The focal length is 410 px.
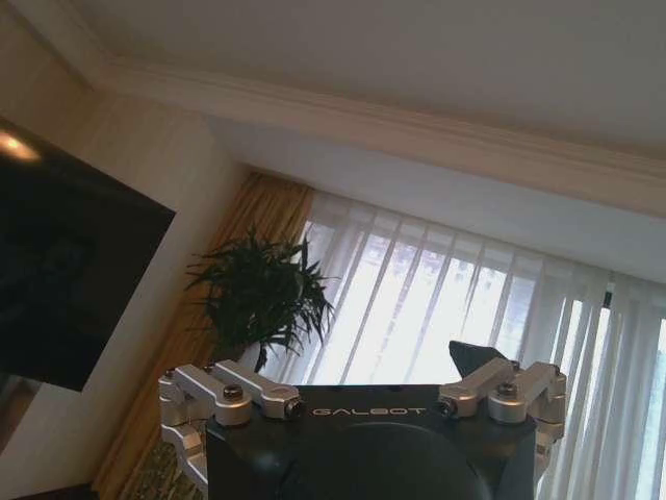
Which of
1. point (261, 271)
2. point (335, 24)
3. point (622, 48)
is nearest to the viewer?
point (622, 48)

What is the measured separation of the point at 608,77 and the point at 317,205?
1.89 meters

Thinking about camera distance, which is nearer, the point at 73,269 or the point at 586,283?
the point at 73,269

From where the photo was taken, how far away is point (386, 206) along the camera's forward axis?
2.64m

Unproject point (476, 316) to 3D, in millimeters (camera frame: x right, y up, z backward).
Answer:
(865, -378, -2504)

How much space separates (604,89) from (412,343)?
5.310ft

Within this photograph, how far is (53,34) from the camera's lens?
2.16m

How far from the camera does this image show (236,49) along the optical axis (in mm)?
2026

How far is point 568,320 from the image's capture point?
7.920ft

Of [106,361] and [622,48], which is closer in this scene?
[622,48]

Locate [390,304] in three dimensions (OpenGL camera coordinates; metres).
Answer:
(0.358, -0.321, -2.618)

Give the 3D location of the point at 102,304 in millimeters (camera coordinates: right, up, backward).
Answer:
(-1057, -230, -1859)

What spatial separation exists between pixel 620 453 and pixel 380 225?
73.43 inches

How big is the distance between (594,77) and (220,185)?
83.25 inches

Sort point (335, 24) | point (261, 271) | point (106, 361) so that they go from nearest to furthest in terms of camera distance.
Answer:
point (335, 24)
point (261, 271)
point (106, 361)

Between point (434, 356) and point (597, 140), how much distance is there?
1.42 meters

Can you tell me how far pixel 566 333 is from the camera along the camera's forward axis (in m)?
2.39

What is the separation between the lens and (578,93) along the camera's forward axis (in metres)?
1.53

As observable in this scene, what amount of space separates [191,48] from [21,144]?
972mm

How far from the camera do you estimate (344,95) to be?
6.802 ft

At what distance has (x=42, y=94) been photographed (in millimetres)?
2303

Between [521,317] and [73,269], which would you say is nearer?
[73,269]

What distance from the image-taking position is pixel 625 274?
2.47 meters
